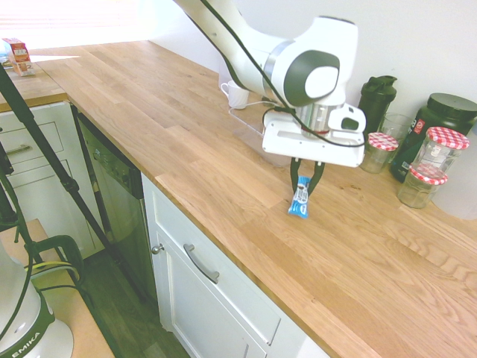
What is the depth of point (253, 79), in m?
0.473
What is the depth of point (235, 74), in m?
0.508
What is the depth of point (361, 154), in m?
0.548
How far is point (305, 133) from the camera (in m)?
0.567
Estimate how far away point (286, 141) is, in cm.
58.4
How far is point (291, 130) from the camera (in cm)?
56.9
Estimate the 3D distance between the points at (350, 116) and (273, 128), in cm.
14.5
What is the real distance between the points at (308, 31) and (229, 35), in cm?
12.2
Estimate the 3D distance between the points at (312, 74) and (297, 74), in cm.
2.4
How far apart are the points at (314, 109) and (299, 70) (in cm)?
11.4
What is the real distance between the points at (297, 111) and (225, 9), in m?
0.214
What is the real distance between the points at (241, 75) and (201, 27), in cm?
10.2
